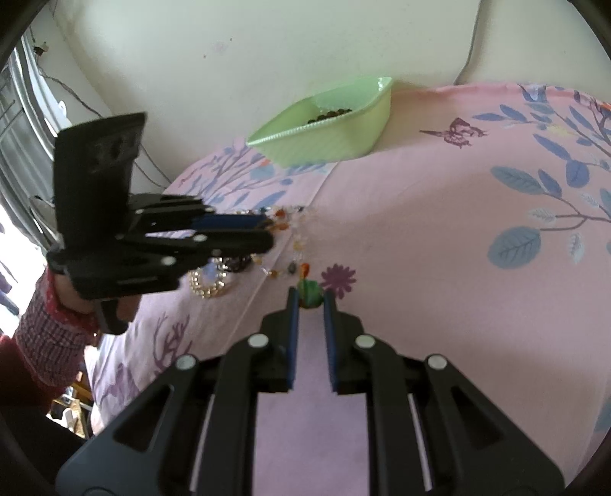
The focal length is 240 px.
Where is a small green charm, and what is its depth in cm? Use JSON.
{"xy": [310, 293], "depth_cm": 12.2}
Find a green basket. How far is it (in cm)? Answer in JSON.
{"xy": [287, 140], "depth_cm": 23.8}
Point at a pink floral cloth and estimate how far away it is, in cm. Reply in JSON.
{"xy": [465, 240], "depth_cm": 12.0}
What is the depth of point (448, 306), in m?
0.103
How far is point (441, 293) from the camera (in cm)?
10.9
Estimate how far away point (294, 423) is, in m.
0.098
